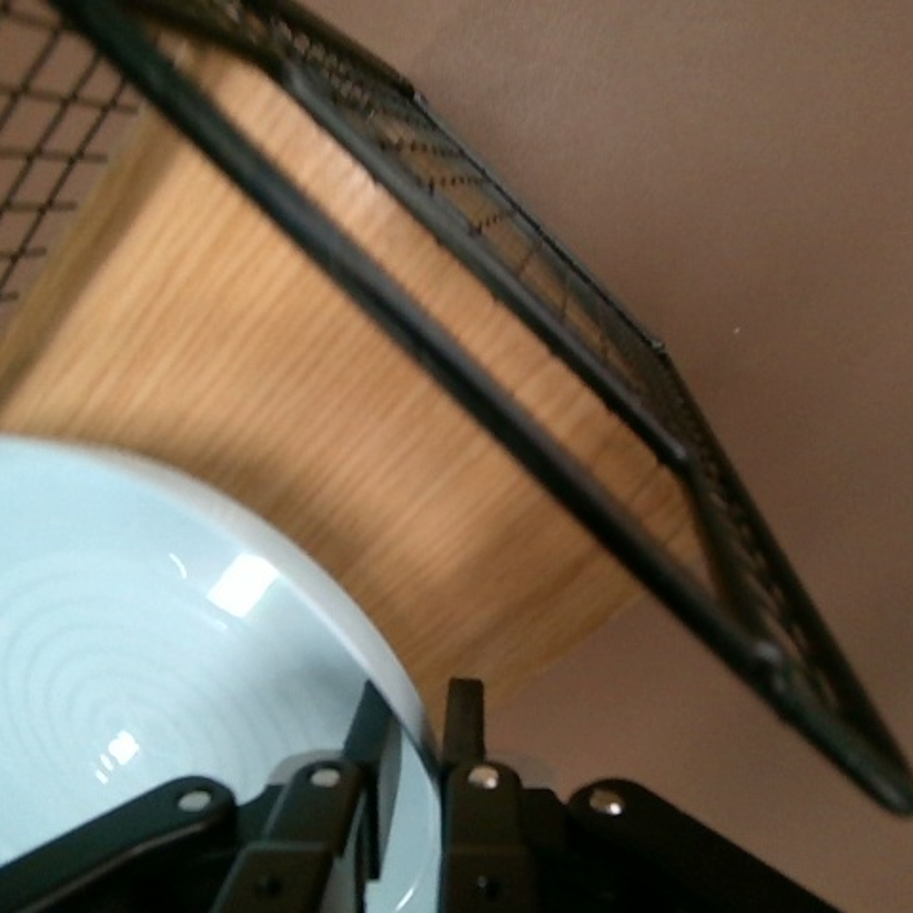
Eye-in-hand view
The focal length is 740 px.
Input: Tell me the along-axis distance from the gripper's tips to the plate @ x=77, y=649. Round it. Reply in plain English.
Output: Estimated 2 centimeters.
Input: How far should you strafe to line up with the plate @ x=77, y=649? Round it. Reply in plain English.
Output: Estimate: 9 centimeters left.
